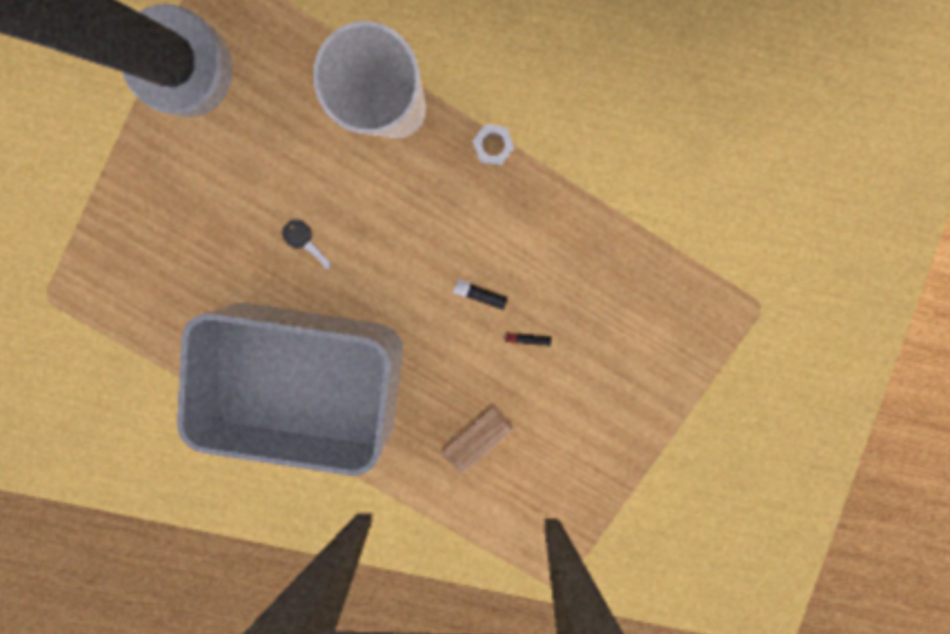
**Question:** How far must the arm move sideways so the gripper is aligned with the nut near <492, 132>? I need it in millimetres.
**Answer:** Estimate: 10 mm right.

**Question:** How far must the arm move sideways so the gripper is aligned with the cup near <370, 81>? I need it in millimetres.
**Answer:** Estimate: 95 mm left.

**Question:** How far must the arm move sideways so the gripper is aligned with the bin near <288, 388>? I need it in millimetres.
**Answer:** Estimate: 193 mm left.

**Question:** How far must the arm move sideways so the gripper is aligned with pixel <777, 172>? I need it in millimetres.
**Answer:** Estimate: 271 mm right.

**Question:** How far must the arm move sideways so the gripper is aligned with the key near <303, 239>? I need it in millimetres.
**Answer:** Estimate: 168 mm left.

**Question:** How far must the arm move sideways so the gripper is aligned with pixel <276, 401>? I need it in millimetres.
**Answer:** Estimate: 205 mm left.

